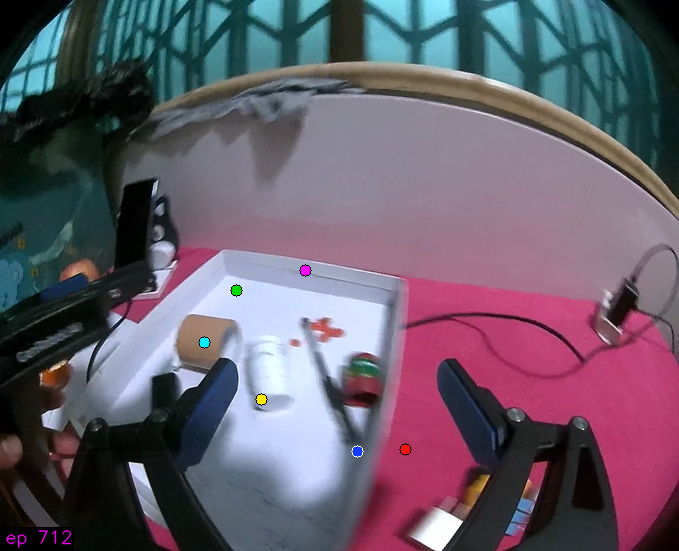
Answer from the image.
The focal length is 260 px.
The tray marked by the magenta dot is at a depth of 32.8 centimeters.
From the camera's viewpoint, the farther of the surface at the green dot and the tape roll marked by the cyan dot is the surface at the green dot.
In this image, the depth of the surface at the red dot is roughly 18.0 centimeters.
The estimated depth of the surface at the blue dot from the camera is 17.6 centimeters.
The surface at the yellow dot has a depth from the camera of 18.4 centimeters.
